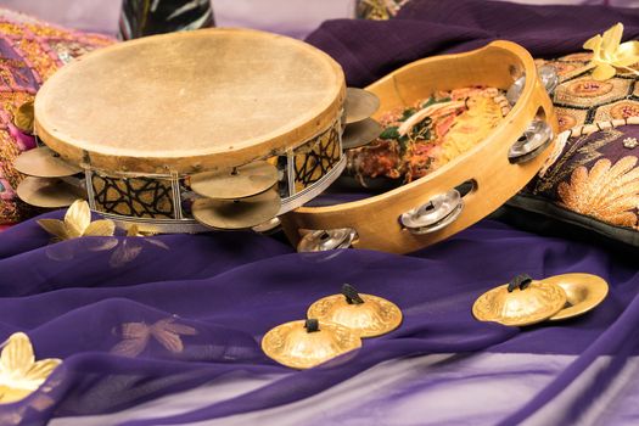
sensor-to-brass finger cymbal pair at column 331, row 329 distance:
96 cm
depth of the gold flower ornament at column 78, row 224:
104 cm
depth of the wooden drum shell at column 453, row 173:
104 cm
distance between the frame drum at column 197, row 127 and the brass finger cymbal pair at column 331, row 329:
19 cm
